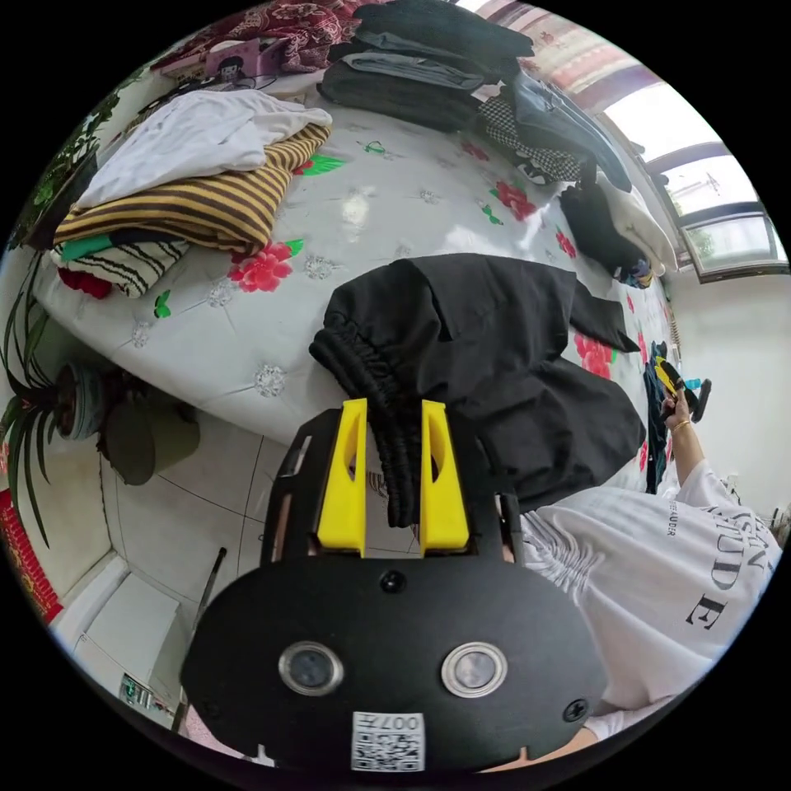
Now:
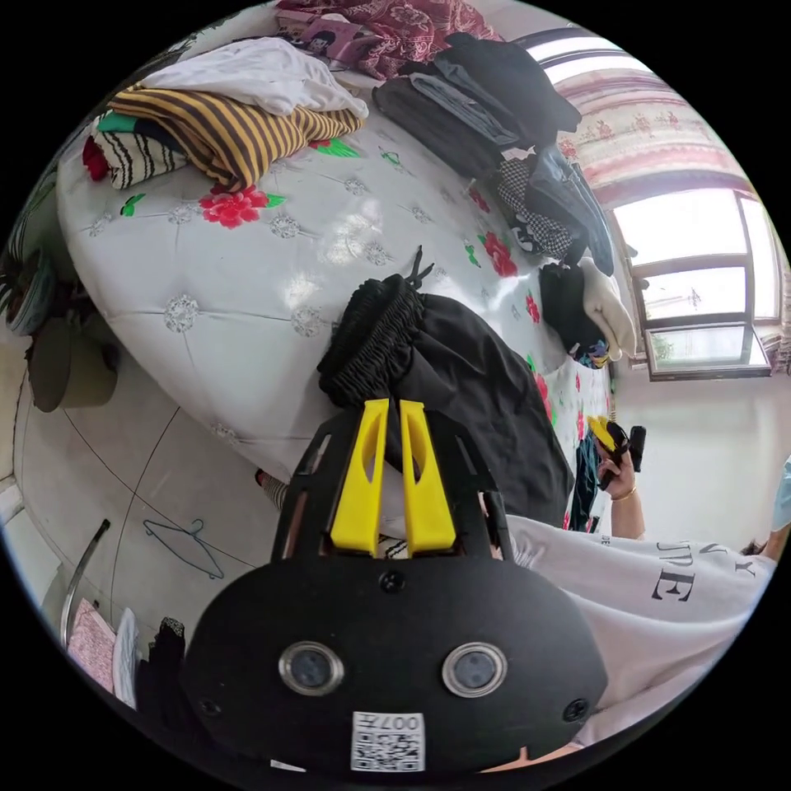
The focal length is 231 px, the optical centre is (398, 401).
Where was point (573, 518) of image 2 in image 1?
[651, 446]
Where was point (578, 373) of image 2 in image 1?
[628, 294]
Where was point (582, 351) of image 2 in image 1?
[626, 273]
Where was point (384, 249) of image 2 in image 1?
[410, 248]
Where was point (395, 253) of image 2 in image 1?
[420, 248]
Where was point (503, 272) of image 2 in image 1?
[525, 218]
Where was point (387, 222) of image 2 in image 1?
[402, 219]
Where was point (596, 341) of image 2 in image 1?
[637, 261]
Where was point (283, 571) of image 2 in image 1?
on the gripper
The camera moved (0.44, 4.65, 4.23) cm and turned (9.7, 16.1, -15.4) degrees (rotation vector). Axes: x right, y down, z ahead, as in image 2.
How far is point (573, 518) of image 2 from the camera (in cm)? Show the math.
In image 1: (651, 446)
Lens distortion: too large to triangulate
Depth by eye ~ 81.6 cm
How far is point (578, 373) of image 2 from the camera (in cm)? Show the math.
In image 1: (628, 294)
Lens distortion: too large to triangulate
Depth by eye ~ 82.3 cm
